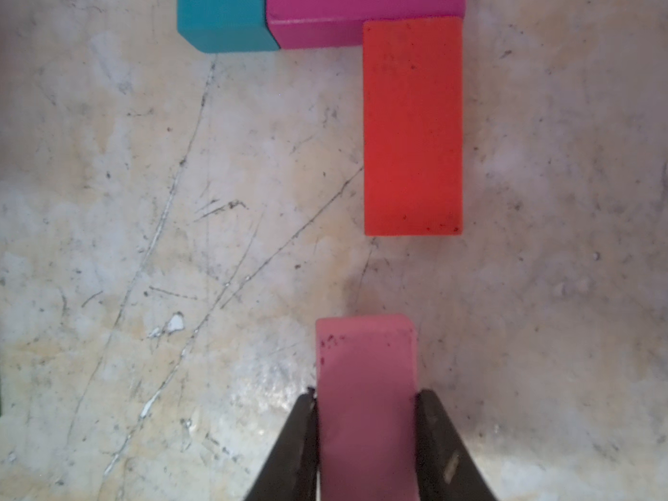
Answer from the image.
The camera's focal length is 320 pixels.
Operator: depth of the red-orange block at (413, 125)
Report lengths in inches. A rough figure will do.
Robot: About 4 in.
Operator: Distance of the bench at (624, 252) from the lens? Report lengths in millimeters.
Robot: About 98 mm.
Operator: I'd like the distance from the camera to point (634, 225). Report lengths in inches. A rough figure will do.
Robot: About 4 in.
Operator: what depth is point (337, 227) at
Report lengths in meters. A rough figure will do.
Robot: About 0.11 m.
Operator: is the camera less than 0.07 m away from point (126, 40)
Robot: No.
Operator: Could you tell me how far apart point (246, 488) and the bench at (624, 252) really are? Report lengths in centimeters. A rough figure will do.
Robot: About 15 cm.
